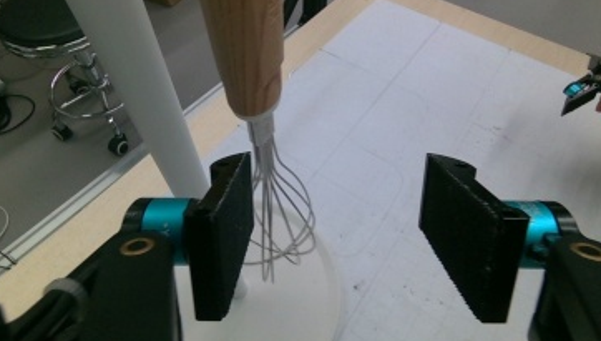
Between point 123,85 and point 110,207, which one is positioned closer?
point 123,85

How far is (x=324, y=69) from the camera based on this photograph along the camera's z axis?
0.566 metres

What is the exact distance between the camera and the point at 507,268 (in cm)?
7.3

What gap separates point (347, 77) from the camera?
558 mm

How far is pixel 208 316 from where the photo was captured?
7.8 cm

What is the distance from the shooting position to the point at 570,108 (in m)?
0.400

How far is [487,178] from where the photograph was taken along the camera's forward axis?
46.1 centimetres

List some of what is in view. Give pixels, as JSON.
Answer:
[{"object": "whisk", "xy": [263, 123]}]

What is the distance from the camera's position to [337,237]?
40.9 centimetres

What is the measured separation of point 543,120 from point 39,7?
4.032 ft

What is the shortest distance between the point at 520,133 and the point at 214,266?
0.547m

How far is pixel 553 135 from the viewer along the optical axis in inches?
19.88

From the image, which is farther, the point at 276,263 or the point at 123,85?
the point at 276,263

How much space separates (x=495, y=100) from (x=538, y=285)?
0.279 m

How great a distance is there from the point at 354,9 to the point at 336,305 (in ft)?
1.799

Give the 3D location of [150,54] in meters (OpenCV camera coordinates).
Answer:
(-0.047, -0.037, 0.113)

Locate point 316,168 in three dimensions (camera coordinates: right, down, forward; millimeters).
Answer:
(20, -2, 461)

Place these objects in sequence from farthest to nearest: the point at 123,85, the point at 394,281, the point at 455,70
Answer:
the point at 455,70 → the point at 394,281 → the point at 123,85
